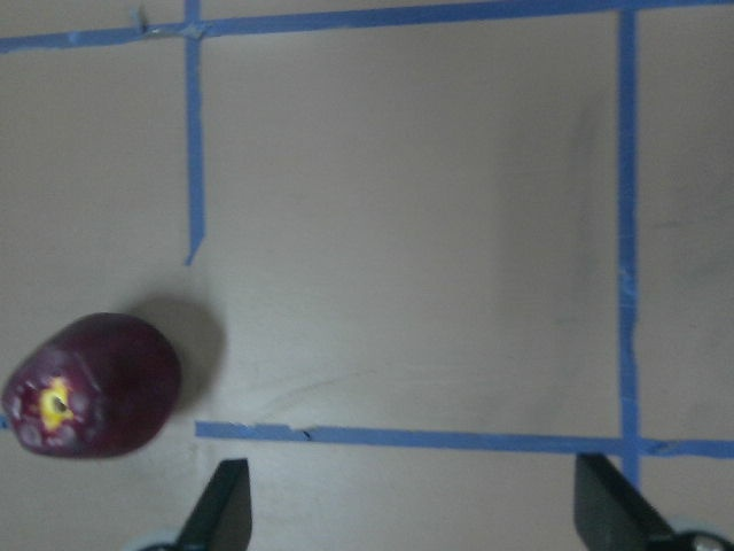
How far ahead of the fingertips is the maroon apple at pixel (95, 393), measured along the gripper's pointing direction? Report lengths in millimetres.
100
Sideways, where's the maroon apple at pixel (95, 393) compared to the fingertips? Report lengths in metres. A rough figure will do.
0.15 to the left
